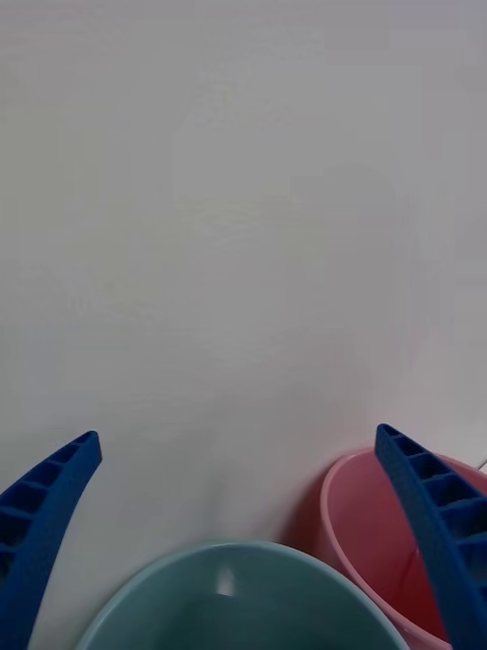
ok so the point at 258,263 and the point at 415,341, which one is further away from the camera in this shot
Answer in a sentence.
Of the point at 258,263 and the point at 415,341, the one farther from the camera is the point at 415,341.
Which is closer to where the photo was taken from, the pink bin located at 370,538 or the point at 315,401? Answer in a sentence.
Of the pink bin located at 370,538 and the point at 315,401, the shallower in depth is the point at 315,401.
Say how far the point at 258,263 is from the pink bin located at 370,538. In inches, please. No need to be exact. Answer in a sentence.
The point at 258,263 and the pink bin located at 370,538 are 11 in apart.
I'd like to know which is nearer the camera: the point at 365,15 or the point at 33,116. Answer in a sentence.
Between the point at 365,15 and the point at 33,116, the one more in the foreground is the point at 33,116.
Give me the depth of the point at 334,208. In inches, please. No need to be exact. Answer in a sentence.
The point at 334,208 appears at a camera distance of 9 in.
